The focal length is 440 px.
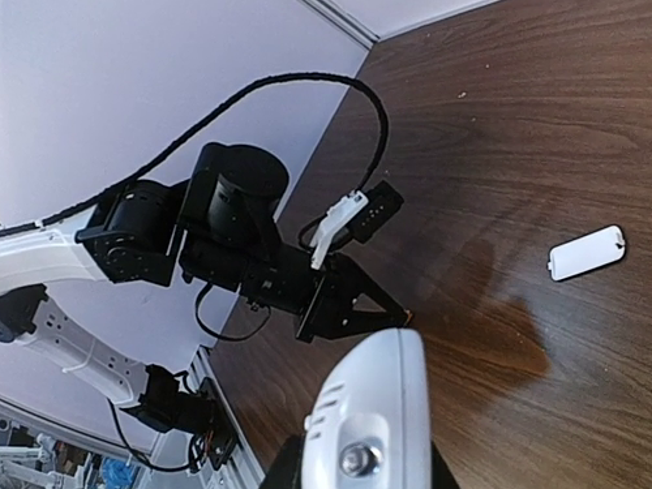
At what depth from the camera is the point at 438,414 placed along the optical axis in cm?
33.8

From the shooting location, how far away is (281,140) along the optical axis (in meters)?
0.838

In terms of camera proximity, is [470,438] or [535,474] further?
[470,438]

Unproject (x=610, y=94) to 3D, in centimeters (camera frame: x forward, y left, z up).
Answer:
(31.5, -24.9, 12.9)

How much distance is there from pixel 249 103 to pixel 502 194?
56.5 centimetres

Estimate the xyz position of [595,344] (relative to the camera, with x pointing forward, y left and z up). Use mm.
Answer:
(254, -179, -70)

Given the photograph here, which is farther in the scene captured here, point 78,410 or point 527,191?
point 78,410

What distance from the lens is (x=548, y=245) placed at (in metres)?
0.320

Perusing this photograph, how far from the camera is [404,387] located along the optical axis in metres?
0.063

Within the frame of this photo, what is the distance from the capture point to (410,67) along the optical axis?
2.138ft

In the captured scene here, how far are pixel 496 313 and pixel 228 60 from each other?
68.2 cm

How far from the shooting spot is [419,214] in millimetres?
477

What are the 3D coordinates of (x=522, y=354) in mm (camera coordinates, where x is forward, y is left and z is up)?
(300, -144, -83)

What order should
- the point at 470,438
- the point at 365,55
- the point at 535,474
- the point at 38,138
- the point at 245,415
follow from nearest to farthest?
the point at 535,474 < the point at 470,438 < the point at 245,415 < the point at 38,138 < the point at 365,55

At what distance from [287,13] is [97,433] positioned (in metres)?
0.951

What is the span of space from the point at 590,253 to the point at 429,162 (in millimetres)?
253

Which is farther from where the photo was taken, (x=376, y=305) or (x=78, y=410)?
(x=78, y=410)

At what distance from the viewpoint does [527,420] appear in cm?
27.1

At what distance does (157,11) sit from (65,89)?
22.1 cm

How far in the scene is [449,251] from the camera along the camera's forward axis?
16.35 inches

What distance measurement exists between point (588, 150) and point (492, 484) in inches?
10.80

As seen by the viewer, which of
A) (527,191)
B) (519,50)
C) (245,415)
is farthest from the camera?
(245,415)

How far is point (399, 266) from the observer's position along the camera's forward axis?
0.468m
